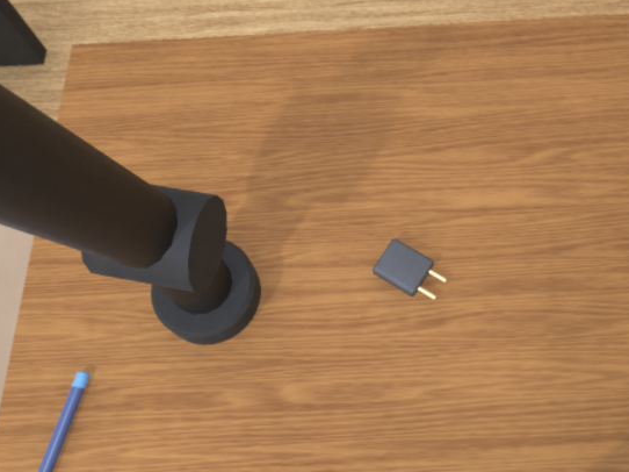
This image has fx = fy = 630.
Query: Is the spot at pixel (406, 49) nearer the camera than the spot at pixel (382, 278), or is it the reverse?
Result: the spot at pixel (382, 278)
Query: Where along the depth axis is the charger seen at (405, 269), counting from the camera (millimeters)?
Result: roughly 567 mm
Query: Which is nearer to the camera, would you say: the spot at pixel (93, 183) or the spot at pixel (562, 200)?
Result: the spot at pixel (93, 183)
Query: Is the pen seen at (51, 455) in excess of 300 mm from the lens?
Result: yep
